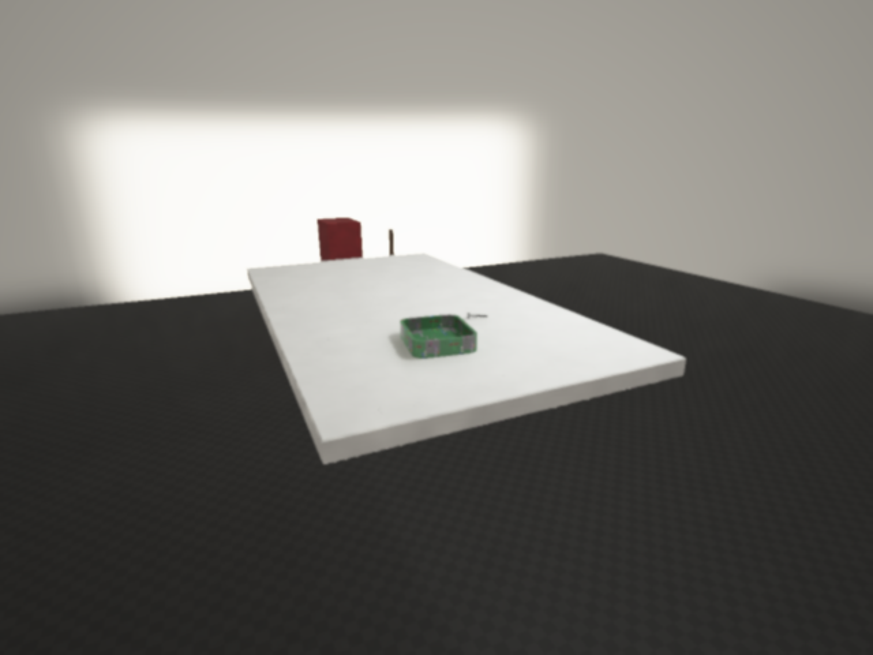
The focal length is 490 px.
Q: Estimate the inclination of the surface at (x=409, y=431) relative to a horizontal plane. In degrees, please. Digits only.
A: 90
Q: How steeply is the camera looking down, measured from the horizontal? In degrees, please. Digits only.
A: 19
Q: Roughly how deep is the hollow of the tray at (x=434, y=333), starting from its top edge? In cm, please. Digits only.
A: 2.2
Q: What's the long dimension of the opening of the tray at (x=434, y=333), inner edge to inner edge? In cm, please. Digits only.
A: 11.0
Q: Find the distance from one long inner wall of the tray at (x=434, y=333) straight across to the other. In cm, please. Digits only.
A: 9.3
